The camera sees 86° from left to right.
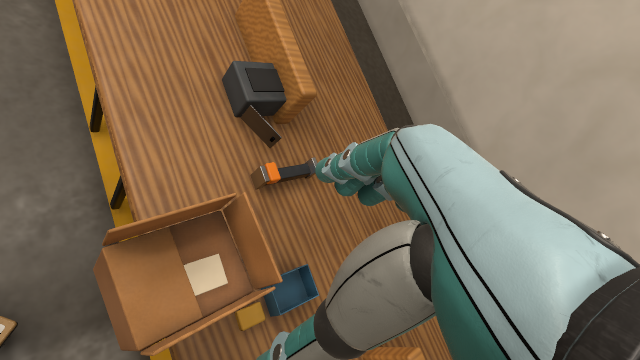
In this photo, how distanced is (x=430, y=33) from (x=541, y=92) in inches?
39.00

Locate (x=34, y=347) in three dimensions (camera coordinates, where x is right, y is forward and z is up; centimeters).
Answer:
(-96.0, 116.2, -56.3)

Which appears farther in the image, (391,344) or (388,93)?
(388,93)

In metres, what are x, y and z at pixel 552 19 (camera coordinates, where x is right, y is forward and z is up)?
(1.489, 2.214, 1.028)

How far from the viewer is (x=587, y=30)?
209.4 cm

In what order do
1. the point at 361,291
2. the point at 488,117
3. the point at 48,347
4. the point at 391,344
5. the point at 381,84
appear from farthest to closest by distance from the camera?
the point at 381,84 > the point at 488,117 > the point at 48,347 > the point at 391,344 > the point at 361,291

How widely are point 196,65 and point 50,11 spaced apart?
43.79 inches

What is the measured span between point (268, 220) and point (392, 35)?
259.1 cm

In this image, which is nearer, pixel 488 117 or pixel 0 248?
pixel 0 248

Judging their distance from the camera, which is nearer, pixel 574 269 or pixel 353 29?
pixel 574 269

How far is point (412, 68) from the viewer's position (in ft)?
9.671

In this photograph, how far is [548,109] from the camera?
90.99 inches

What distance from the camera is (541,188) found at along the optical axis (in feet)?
7.940

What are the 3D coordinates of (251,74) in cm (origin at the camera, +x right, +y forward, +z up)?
(-20.3, 102.3, 31.2)

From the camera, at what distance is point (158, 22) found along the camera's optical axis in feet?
3.380

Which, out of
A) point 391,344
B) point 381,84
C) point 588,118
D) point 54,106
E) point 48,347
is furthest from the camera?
point 381,84

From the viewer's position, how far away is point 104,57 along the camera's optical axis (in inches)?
35.32

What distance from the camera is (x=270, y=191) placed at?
103.8cm

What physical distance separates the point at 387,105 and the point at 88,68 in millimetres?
2094

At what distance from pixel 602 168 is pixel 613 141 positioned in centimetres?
17.3

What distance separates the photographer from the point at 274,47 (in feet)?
3.541

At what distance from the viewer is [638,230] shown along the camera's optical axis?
2.071m

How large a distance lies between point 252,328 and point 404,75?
2.667 meters
